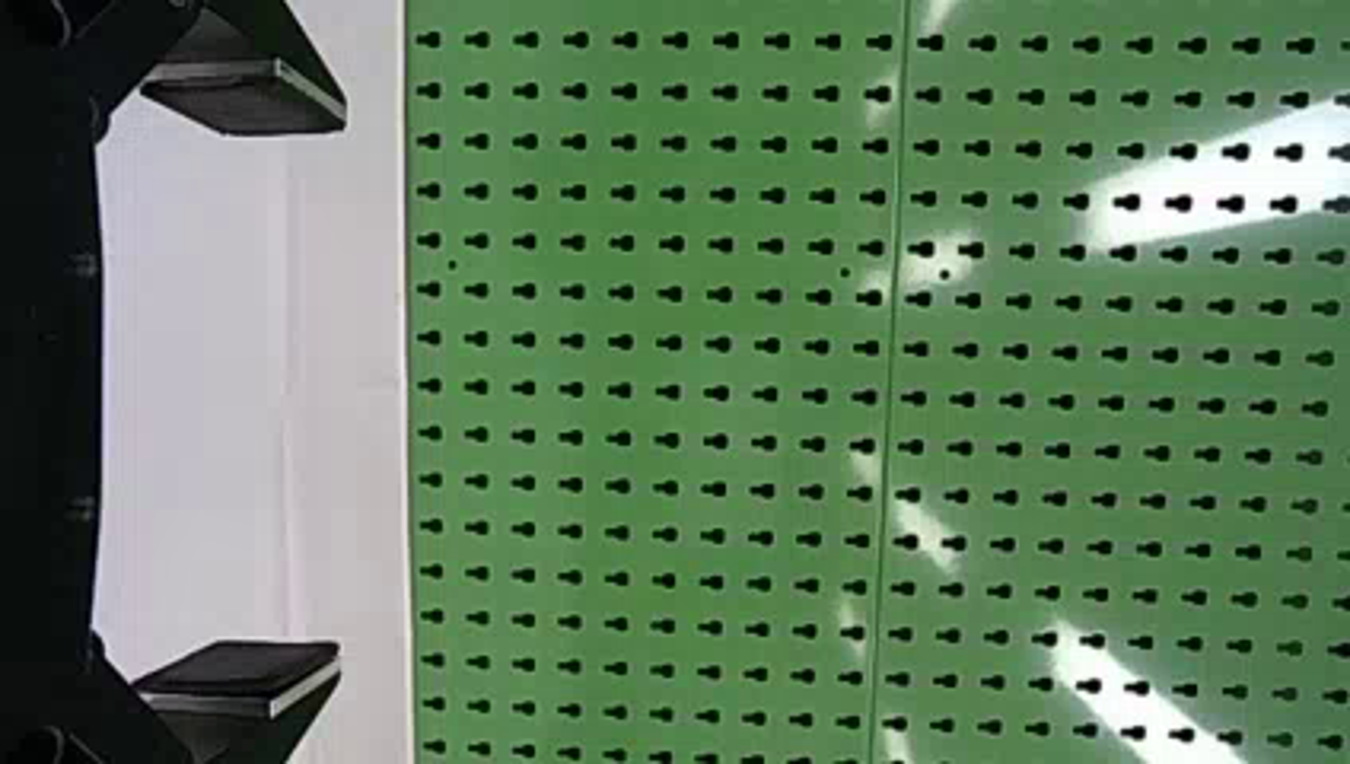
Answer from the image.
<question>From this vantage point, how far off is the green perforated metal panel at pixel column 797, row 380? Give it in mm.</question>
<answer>about 703 millimetres</answer>
